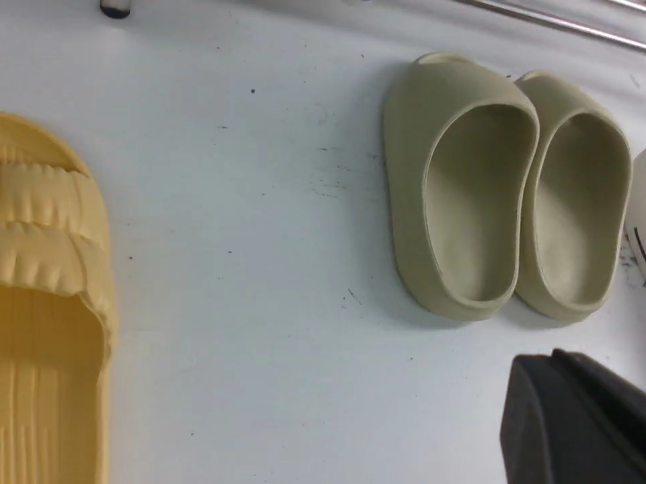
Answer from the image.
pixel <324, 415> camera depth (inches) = 14.5
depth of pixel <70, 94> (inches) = 16.2
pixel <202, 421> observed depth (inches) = 13.3
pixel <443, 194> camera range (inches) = 18.8
